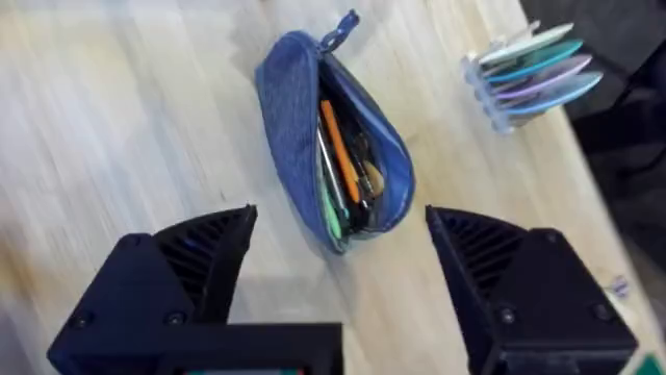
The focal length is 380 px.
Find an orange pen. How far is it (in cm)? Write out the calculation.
Pixel: (350, 175)
Opposite edges: (325, 100), (358, 201)
Apparent size = √((358 − 325)² + (201 − 100)²) = 106 px
Physical size ≈ 11.3 cm
Depth = focal length × physical size ÷ apparent size = 380 × 11.3 ÷ 106 = 40.5 cm
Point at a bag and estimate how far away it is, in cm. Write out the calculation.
Pixel: (338, 150)
Opposite edges: (294, 31), (370, 236)
Apparent size = √((370 − 294)² + (236 − 31)²) = 219 px
Physical size ≈ 22.8 cm
Depth = focal length × physical size ÷ apparent size = 380 × 22.8 ÷ 219 = 39.6 cm
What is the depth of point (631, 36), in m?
2.25
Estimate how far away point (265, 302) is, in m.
0.40
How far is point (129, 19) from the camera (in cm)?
38.8
